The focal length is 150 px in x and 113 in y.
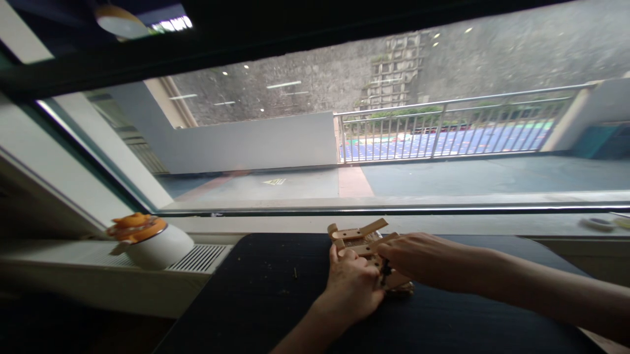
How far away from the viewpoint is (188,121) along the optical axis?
2950 mm

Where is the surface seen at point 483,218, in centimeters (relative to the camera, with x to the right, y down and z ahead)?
(50.9, 17.2, 46.7)

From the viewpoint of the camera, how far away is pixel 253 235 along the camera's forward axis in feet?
1.661

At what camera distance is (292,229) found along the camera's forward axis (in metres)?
0.519

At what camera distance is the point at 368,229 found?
1.313 ft

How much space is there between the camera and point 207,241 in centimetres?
50.6

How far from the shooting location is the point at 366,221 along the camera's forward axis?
1.749ft

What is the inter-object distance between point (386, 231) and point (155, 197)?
43.10 inches

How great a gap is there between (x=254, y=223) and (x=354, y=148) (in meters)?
2.587

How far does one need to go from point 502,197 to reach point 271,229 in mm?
858

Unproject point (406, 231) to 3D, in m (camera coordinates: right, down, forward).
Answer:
(0.266, 0.216, 0.453)

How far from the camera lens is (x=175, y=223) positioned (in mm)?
644

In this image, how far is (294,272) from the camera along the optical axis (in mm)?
362

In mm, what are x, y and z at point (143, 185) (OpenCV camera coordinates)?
(-861, 67, 765)

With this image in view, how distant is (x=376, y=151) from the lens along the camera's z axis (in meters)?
2.786
